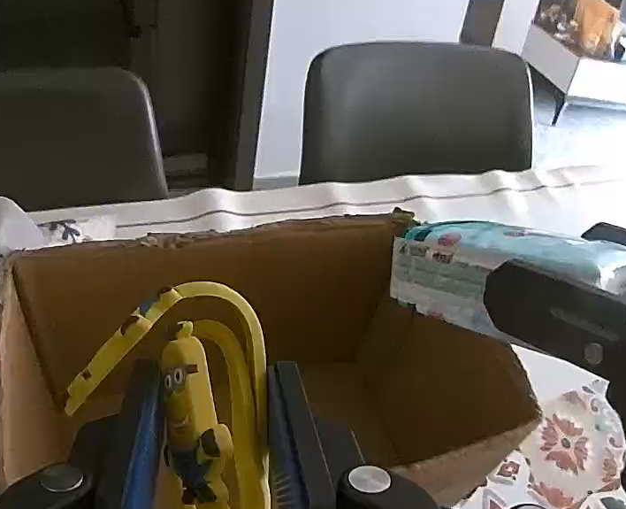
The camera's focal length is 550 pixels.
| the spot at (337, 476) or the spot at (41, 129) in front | the spot at (337, 476) |
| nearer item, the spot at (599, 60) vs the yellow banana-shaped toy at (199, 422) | the yellow banana-shaped toy at (199, 422) |
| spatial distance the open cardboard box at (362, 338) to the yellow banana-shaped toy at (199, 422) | 29.7 cm |
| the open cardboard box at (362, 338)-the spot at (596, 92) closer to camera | the open cardboard box at (362, 338) |
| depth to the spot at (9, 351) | 21.2 cm |
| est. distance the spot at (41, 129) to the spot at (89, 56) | 198.8 cm |
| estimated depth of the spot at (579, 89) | 233.9 cm |
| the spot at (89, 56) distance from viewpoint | 214.0 cm |
